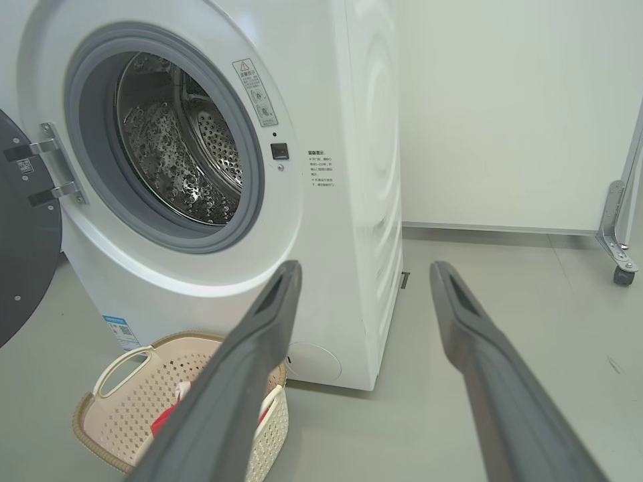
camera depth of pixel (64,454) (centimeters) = 60
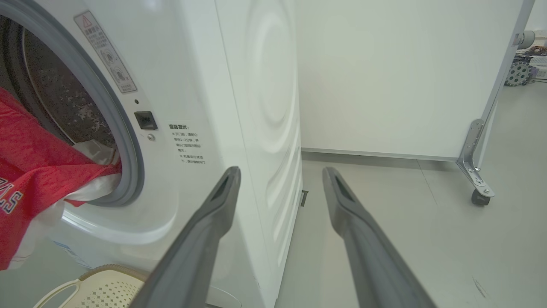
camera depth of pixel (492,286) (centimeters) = 46
